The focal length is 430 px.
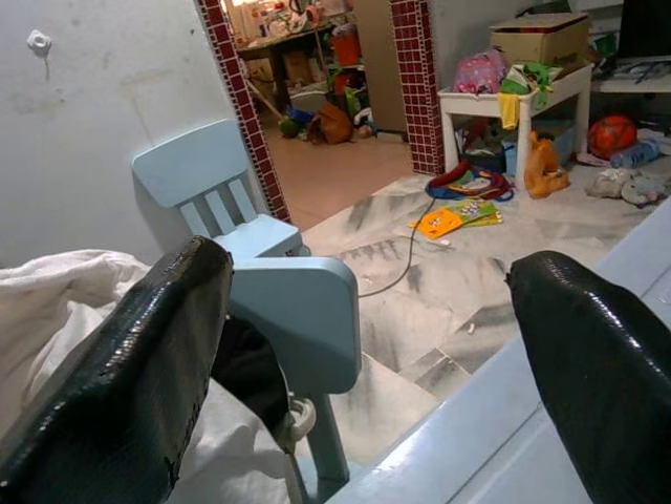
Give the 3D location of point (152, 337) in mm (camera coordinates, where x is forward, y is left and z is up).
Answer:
(64, 27, -13)

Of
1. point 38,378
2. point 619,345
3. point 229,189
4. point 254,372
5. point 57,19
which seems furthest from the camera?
point 229,189

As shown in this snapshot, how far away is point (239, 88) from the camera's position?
1.389 meters

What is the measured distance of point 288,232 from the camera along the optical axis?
1325mm

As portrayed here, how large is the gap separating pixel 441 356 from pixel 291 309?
29.18 inches

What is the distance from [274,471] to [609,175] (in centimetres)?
165.9

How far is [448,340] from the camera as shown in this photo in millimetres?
1160

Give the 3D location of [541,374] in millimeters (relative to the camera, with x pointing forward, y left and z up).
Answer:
(90, -44, -27)

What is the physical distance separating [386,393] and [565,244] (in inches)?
30.94

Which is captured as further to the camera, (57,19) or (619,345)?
(57,19)

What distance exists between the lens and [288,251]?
4.377 feet

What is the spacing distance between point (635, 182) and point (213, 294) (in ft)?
5.831

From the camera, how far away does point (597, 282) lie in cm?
7.8

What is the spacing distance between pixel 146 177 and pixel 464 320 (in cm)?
102.5

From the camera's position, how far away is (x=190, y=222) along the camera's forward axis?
4.497 feet

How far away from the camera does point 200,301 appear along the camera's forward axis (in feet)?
0.265

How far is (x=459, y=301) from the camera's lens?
1278 millimetres

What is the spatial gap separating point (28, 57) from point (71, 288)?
103.5cm

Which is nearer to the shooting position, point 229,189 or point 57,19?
point 57,19

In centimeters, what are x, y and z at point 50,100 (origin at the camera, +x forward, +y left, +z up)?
(114.3, 75.7, 39.6)

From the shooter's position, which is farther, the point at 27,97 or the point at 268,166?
the point at 268,166

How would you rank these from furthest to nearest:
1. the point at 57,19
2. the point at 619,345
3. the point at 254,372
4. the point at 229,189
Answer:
the point at 229,189 > the point at 57,19 > the point at 254,372 > the point at 619,345

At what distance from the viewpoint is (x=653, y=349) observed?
0.063 m
